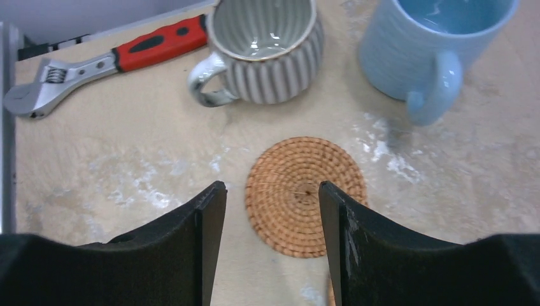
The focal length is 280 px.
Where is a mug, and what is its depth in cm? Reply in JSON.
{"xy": [265, 32], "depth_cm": 27.3}
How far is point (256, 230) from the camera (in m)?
0.24
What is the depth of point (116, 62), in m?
0.29
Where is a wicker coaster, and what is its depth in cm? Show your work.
Location: (304, 160)
Opposite edges: (263, 240), (340, 147)
Span in the image = √((340 - 263)² + (240 - 147)²) = 121 px
True span ≈ 10.8 cm
Depth = focal length · true span / span in the image = 280 · 10.8 / 121 = 25.0 cm
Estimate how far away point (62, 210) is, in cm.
25.9
